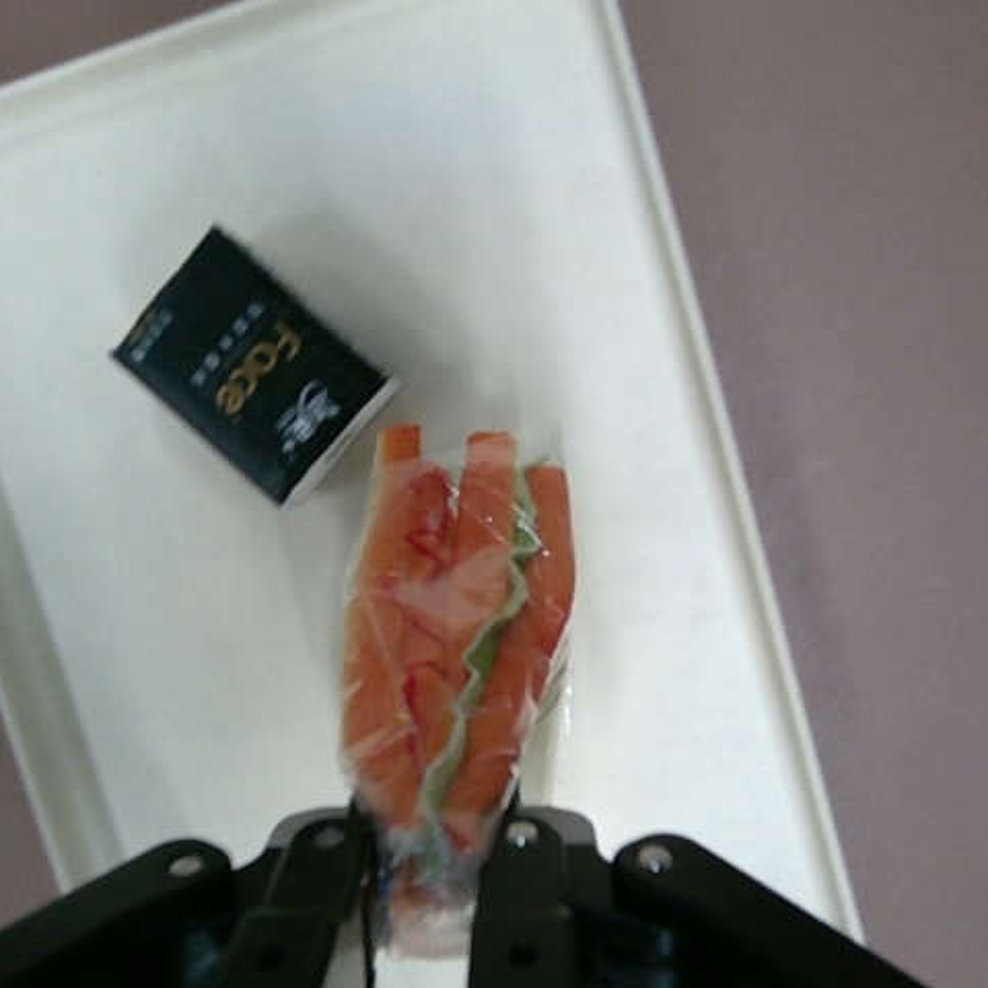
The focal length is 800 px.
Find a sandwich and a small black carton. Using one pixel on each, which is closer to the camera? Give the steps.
Sandwich: pixel (455, 661), depth ≈ 13.0 cm
Small black carton: pixel (254, 390), depth ≈ 24.2 cm
Comparison: 13.0 < 24.2
Answer: sandwich
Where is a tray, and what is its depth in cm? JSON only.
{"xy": [21, 268], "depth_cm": 27.4}
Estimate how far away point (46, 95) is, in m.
0.267
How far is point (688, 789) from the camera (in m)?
0.271
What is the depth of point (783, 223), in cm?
25.4
